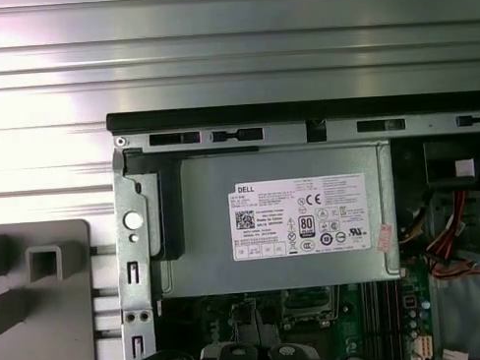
[request] Sweeping across the picture rightward, which of the grey fixture or the power supply gets touched last?
[reply] the power supply
[request] If this photo were rotated 180 degrees, would the grey fixture end up right of centre?
[reply] yes
[request] Would a stick that only spans the distance from the camera to the power supply be long enough to touch the grey fixture from the camera?
[reply] no
[request] If the photo is trimmed a little at a time from the bottom, which of the grey fixture or the power supply gets cut off first?
[reply] the grey fixture
